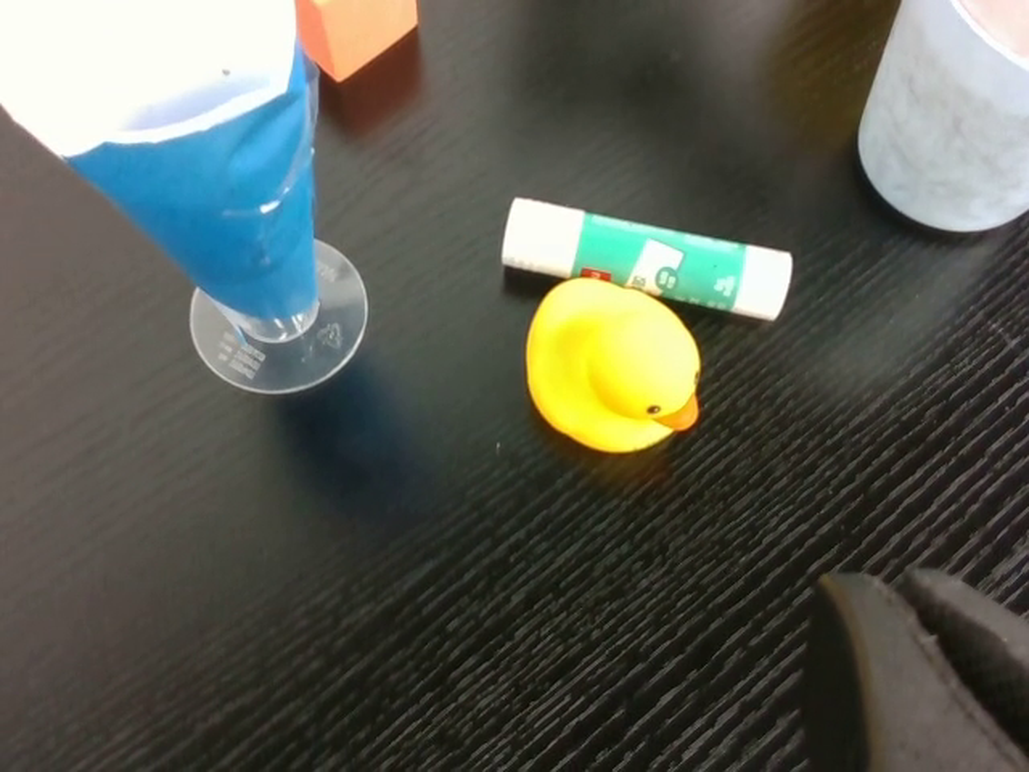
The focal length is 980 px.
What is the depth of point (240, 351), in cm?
28.9
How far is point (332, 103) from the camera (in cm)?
32.7
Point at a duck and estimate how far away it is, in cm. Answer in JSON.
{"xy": [613, 361], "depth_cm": 25.1}
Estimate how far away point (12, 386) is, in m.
0.287
